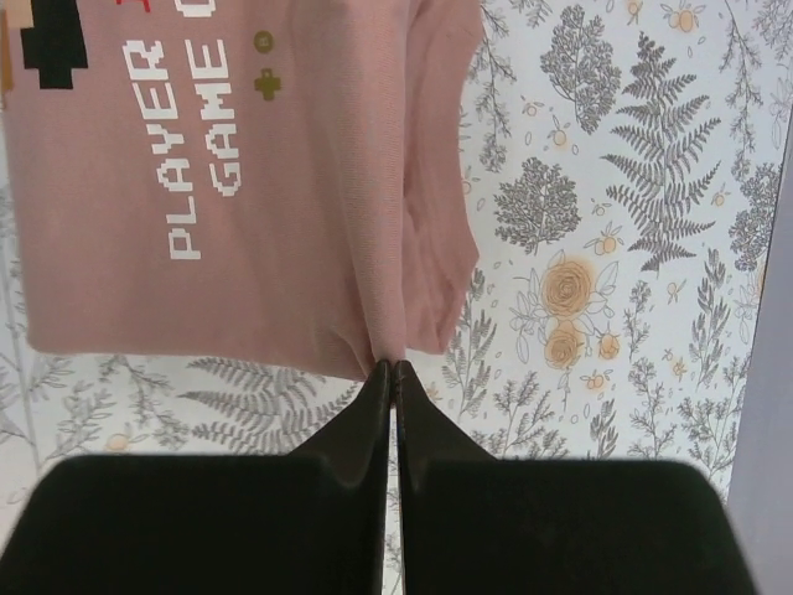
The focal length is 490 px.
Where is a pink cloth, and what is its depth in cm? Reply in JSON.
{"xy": [295, 236], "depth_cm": 17.9}
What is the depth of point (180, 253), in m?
0.19
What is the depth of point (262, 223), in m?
0.18
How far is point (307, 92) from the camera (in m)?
0.16
